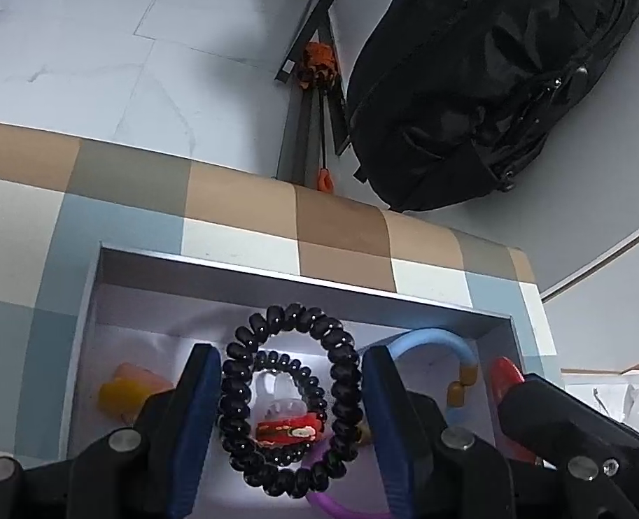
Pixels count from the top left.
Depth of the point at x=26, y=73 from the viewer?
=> 0.688 meters
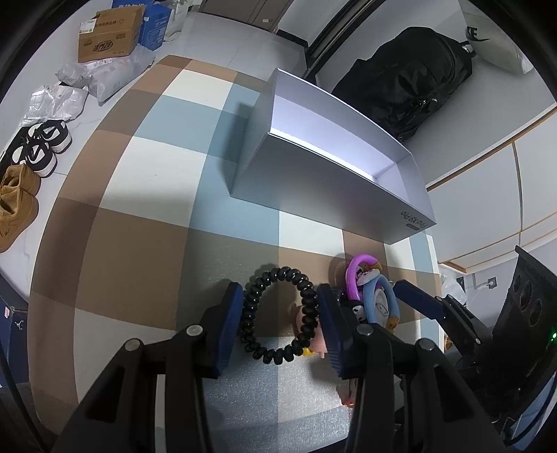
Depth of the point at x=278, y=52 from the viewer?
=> 1.258 meters
